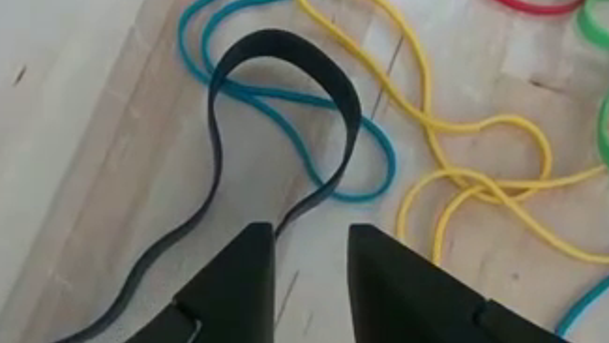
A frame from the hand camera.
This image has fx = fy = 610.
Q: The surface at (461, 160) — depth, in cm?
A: 19.6
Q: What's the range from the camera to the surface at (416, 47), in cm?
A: 20.3
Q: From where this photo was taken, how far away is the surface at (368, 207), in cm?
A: 18.8
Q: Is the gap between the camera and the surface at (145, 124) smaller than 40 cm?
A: Yes
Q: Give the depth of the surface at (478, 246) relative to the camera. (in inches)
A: 7.4
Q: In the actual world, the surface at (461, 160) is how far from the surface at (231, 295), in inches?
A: 5.3
